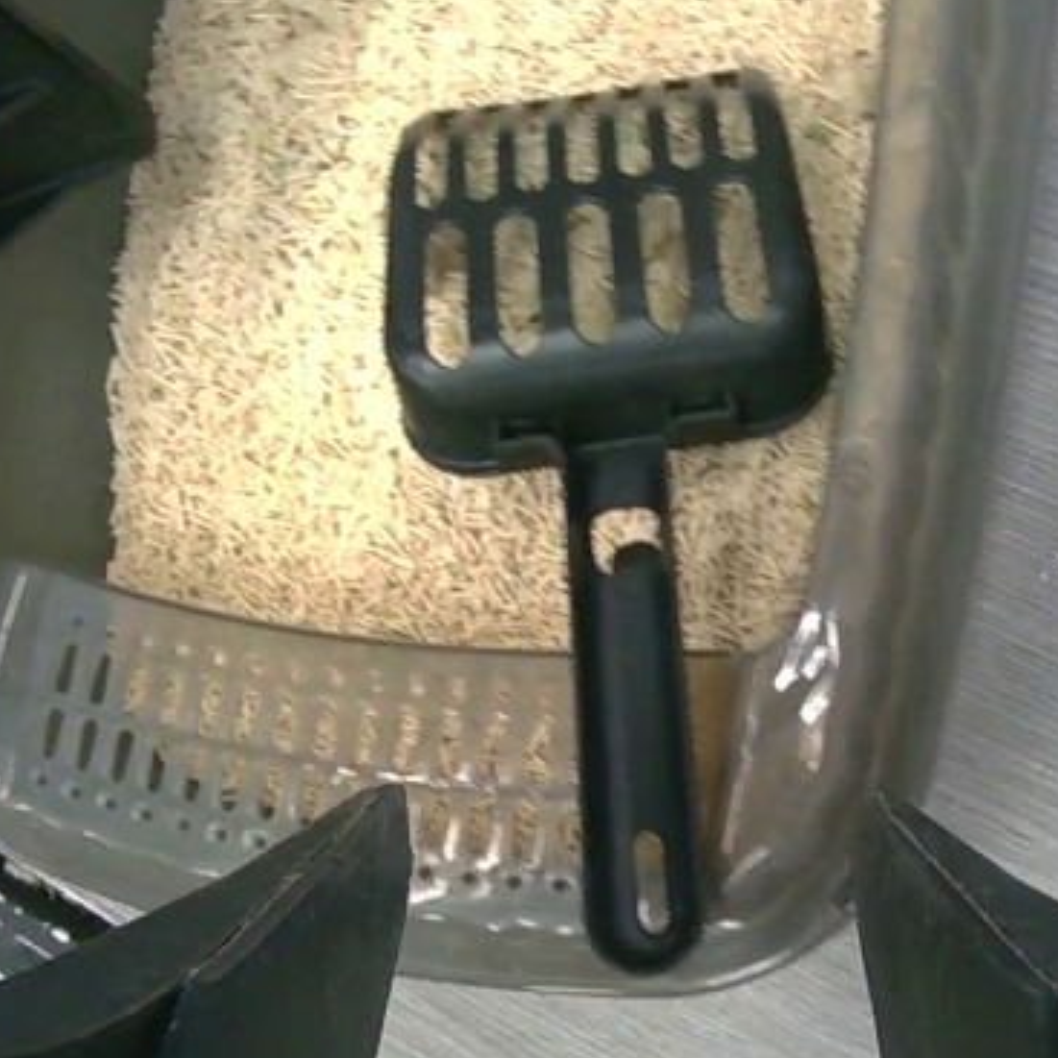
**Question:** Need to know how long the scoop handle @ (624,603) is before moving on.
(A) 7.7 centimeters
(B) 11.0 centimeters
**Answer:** B

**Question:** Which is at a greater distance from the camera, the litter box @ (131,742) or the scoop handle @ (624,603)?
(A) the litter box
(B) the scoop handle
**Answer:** A

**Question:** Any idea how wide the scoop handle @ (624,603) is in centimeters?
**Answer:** 2.1 centimeters

